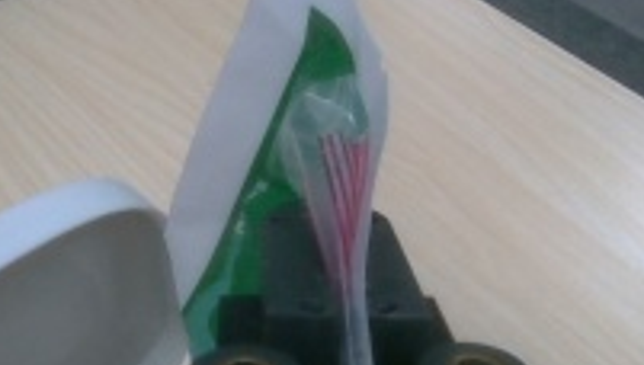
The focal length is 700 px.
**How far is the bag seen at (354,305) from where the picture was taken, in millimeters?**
about 84 millimeters

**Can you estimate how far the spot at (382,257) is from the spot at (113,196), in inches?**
about 2.3 inches

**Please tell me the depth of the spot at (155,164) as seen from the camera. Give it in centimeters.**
about 36.5 centimeters

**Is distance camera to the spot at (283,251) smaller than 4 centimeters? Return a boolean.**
false

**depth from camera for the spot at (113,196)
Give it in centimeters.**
about 12.8 centimeters

